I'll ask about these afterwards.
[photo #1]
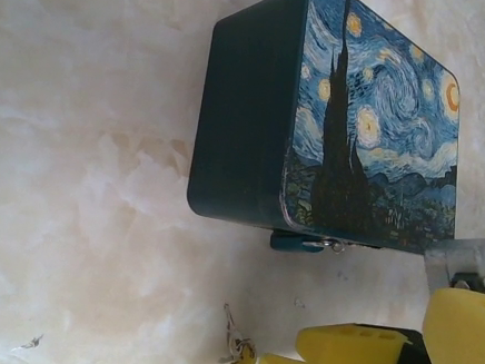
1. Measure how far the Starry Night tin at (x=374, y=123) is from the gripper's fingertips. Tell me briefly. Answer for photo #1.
Close to 7 inches.
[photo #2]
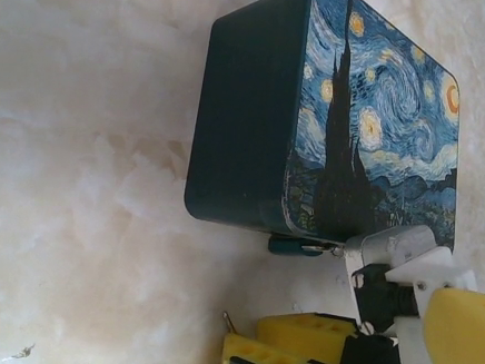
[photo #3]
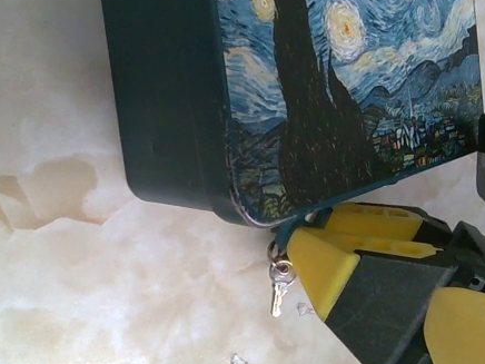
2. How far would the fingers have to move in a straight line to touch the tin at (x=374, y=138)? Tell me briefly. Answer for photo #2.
Roughly 7 inches.
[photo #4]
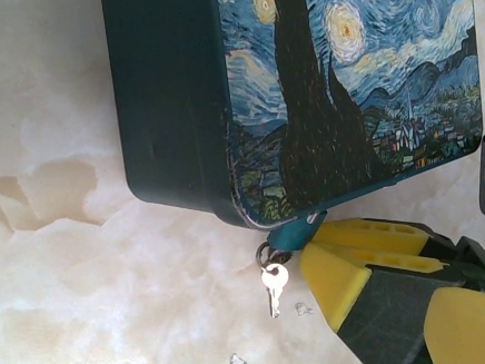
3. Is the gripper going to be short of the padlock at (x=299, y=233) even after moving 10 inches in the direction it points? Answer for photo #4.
no
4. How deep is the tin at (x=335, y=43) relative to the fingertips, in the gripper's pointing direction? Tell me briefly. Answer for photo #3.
3 inches.
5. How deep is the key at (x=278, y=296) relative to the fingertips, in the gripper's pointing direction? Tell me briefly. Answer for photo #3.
4 inches ahead.
